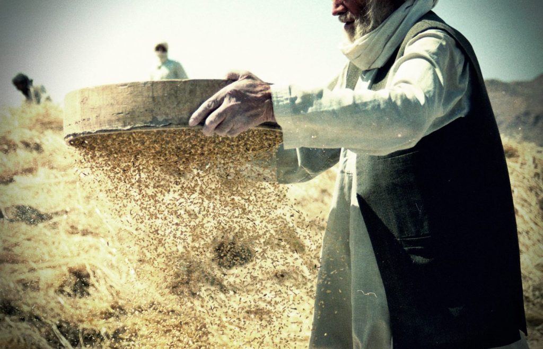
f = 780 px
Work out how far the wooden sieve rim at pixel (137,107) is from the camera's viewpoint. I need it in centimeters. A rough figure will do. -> Estimated at 175 cm.
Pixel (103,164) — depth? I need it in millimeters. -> Maybe 1956 mm.
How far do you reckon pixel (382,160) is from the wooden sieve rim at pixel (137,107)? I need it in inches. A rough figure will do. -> Estimated: 24 in.
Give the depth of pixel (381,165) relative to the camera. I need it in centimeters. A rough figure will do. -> It's roughly 191 cm from the lens.
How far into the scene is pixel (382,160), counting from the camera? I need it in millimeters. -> Approximately 1904 mm.
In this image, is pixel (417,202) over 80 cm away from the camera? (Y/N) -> Y
